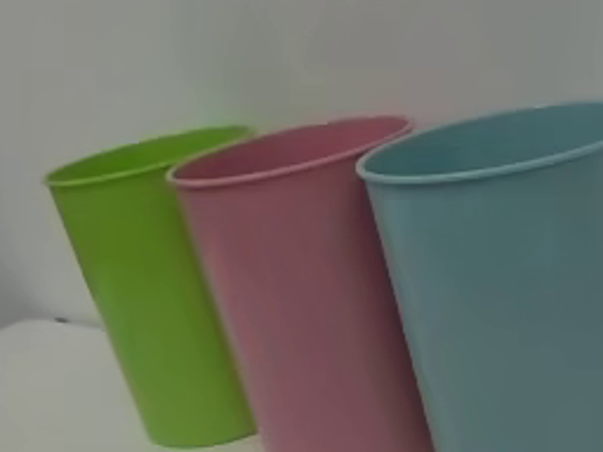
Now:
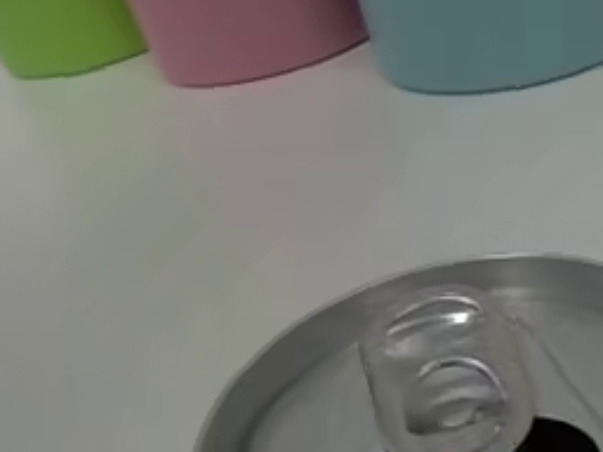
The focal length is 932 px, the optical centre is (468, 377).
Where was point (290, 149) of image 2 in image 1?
out of view
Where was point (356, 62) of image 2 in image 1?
out of view
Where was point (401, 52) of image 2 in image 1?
out of view
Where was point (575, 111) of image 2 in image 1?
out of view
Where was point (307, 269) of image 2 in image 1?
out of view
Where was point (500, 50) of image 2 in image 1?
out of view
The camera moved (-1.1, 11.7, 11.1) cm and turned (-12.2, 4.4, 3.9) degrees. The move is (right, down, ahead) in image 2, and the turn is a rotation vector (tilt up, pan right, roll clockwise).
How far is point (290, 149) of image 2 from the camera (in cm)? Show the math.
In image 1: out of view, so can't triangulate
Depth ≈ 42.9 cm
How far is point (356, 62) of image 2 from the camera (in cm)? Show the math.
In image 1: out of view, so can't triangulate
Depth ≈ 51.3 cm
